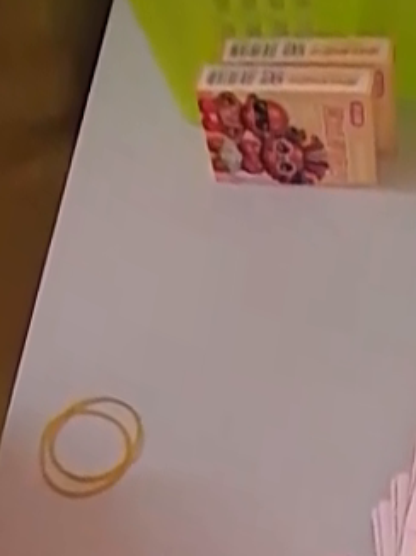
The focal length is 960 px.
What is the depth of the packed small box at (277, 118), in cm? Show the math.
Endpoints: (201, 123), (375, 127)
True size ≈ 9.0 cm
Size in the image = √((375 - 201)² + (127 - 123)²) = 174 px
Distance = focal length · true size / size in the image = 960 · 9.0 / 174 = 49.7 cm
